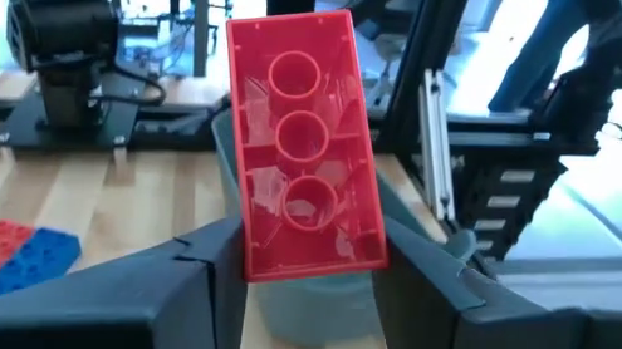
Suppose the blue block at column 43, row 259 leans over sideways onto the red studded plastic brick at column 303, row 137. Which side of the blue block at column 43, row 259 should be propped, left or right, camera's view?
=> right
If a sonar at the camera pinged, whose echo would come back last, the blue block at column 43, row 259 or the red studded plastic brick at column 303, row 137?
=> the blue block
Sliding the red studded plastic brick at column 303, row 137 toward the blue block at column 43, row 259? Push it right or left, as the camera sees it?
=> left
